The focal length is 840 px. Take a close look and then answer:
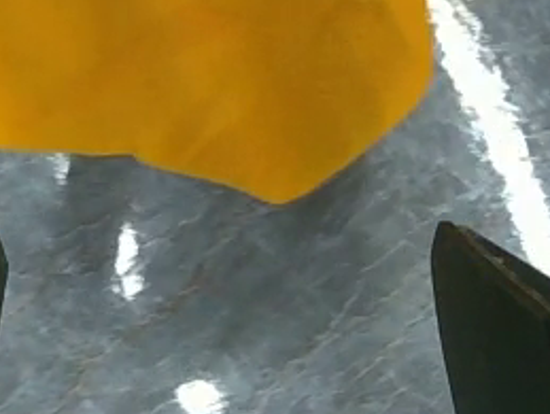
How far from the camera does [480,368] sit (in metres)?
0.127

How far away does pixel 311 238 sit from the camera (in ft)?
0.622

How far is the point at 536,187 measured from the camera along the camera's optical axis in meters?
0.188

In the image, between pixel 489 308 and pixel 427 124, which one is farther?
pixel 427 124

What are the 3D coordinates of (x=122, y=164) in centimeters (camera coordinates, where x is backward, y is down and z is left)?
(-18.4, -1.0, 3.4)

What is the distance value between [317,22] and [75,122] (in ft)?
0.183

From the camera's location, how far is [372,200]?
0.188m

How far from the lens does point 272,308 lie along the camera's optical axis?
0.193 meters

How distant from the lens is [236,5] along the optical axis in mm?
172

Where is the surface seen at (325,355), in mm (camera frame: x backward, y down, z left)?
(-196, 34, -11)

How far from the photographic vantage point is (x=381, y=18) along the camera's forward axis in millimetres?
166

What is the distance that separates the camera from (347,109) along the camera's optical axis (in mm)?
175

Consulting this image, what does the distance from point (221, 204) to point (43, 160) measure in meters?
0.041

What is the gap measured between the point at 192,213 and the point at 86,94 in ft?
0.117

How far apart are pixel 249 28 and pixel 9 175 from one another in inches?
2.49

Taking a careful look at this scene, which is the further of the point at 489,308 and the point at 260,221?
the point at 260,221

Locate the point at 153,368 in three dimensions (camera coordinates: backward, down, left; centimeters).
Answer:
(-19.6, 3.7, 2.9)

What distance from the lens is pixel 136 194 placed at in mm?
186

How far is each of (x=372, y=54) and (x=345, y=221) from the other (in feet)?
0.130
